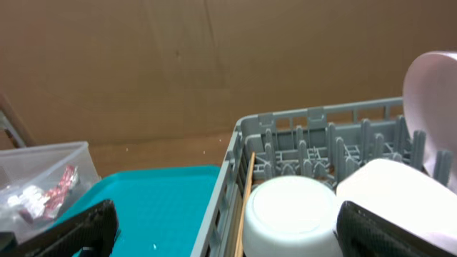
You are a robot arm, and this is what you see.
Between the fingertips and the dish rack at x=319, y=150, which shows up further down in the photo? the fingertips
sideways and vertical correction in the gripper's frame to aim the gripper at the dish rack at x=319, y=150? 0.178 metres to the right, 0.155 metres down
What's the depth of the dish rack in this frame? 0.449 metres
